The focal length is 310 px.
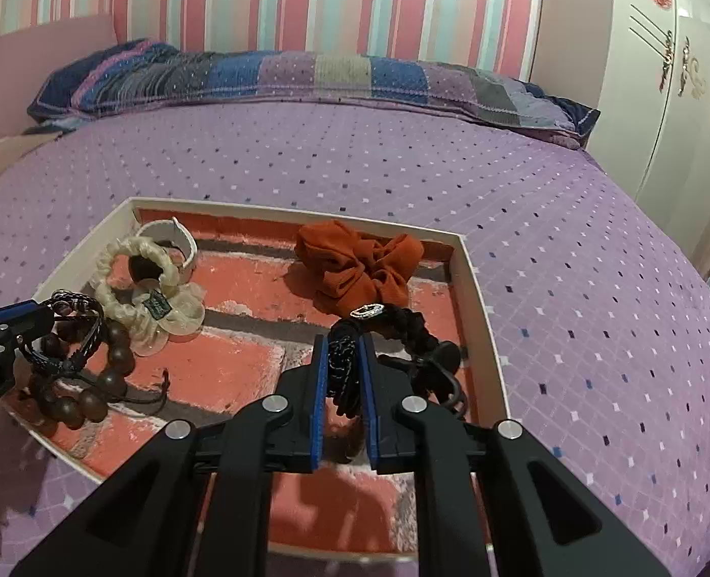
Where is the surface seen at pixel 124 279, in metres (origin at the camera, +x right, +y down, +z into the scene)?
(-0.200, -0.005, 0.219)

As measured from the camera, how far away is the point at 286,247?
27.3 cm

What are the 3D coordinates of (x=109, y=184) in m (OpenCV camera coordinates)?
(-0.366, -0.150, 0.342)

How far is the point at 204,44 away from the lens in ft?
3.536

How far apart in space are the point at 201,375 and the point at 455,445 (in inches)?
6.47

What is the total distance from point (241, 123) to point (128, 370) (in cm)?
58.1

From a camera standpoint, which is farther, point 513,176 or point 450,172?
point 513,176

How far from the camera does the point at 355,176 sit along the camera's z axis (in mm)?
395

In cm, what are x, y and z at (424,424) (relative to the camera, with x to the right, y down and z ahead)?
(1.7, 3.2, 6.8)

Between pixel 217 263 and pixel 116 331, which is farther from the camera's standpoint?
pixel 217 263

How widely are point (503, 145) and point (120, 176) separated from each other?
2.613 ft

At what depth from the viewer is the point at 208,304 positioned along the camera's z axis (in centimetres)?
21.6

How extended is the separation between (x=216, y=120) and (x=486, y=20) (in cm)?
135.2

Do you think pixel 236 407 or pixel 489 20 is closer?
pixel 236 407

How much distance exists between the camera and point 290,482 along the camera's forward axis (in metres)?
0.138

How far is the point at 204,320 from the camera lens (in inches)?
8.07

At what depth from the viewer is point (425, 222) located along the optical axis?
0.332 metres

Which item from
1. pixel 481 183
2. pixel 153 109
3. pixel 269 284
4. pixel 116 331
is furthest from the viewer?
pixel 153 109

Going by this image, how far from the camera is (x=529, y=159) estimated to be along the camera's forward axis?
59.1 centimetres

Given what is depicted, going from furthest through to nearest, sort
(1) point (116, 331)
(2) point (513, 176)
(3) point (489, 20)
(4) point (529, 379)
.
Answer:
1. (3) point (489, 20)
2. (2) point (513, 176)
3. (4) point (529, 379)
4. (1) point (116, 331)

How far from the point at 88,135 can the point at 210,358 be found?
2.870ft

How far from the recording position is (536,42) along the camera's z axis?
98.3 cm

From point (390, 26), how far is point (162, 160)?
4.197 feet
